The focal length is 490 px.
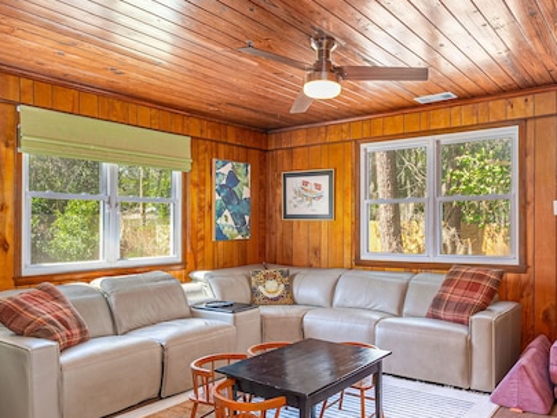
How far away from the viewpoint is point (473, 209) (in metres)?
4.67

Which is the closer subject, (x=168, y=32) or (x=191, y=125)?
(x=168, y=32)

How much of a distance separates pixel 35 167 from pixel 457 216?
12.5 ft

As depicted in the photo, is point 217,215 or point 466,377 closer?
point 466,377

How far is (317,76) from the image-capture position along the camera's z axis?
2860 mm

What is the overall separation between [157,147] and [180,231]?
910 millimetres

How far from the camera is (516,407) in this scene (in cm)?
336

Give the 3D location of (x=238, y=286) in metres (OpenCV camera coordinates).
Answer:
(-0.41, 0.80, 5.00)

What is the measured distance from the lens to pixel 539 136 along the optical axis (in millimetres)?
4263

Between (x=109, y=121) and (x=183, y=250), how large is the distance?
1507mm

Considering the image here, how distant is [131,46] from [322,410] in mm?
2699

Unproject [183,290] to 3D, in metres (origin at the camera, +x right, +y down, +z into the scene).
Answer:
(-0.89, 0.77, 4.56)

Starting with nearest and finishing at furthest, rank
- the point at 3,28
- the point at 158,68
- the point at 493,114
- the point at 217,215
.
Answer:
the point at 3,28, the point at 158,68, the point at 493,114, the point at 217,215

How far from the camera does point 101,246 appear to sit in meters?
4.41

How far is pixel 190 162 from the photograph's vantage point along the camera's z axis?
16.6 feet

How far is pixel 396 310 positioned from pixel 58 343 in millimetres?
2905

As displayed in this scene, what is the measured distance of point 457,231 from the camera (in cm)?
476

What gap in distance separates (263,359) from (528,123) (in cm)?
317

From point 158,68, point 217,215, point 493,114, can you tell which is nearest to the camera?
point 158,68

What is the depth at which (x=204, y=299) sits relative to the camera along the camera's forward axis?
15.5ft

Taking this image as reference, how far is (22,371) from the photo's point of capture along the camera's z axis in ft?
9.49

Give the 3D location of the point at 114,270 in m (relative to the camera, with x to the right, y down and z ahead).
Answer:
(-1.49, 0.56, 4.44)
